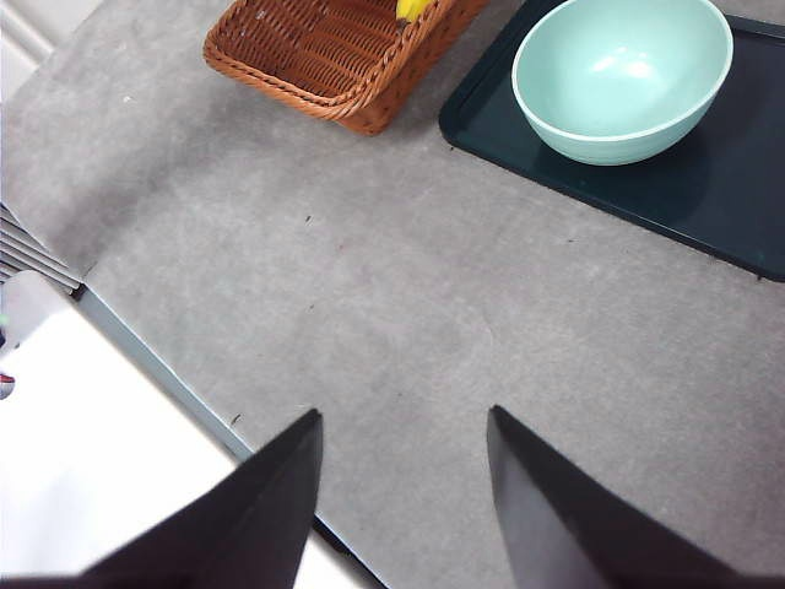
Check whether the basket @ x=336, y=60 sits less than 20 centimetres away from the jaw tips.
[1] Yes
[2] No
[2]
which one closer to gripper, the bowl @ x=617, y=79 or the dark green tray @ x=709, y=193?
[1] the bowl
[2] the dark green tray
[2]
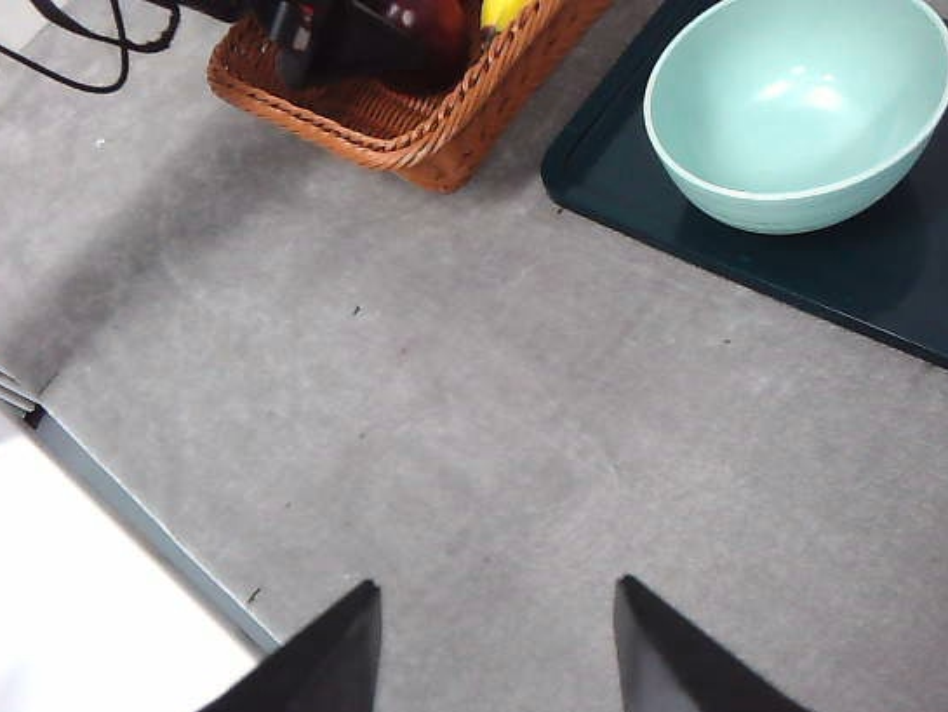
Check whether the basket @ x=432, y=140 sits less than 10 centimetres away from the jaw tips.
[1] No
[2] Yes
[1]
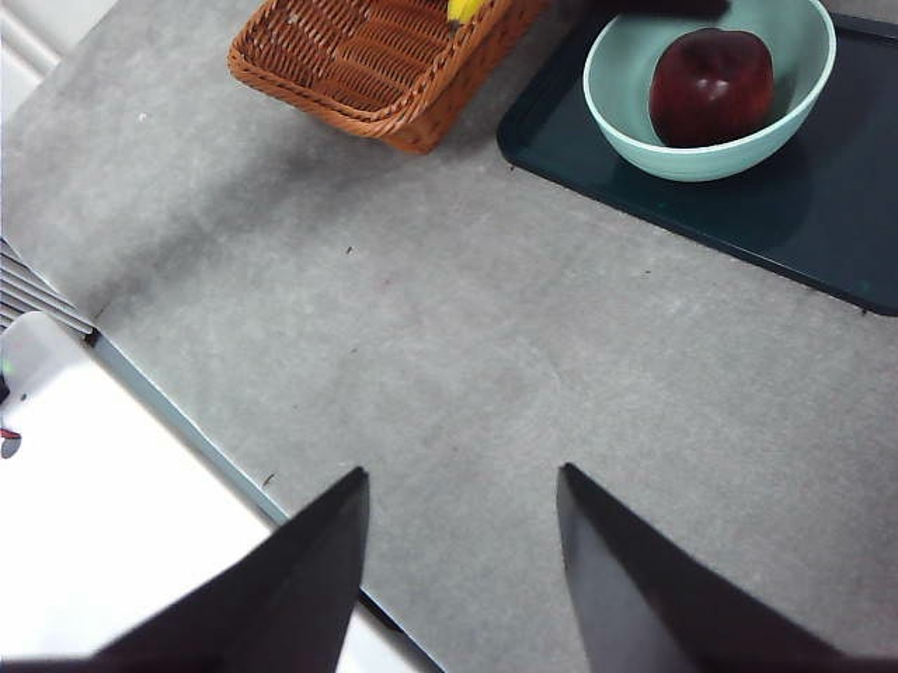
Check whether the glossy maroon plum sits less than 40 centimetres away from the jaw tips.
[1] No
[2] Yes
[2]
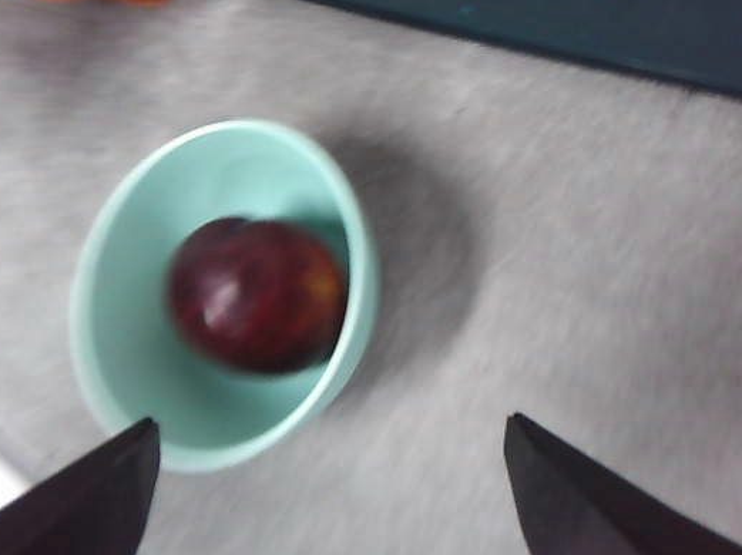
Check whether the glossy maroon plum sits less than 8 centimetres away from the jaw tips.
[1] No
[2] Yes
[1]
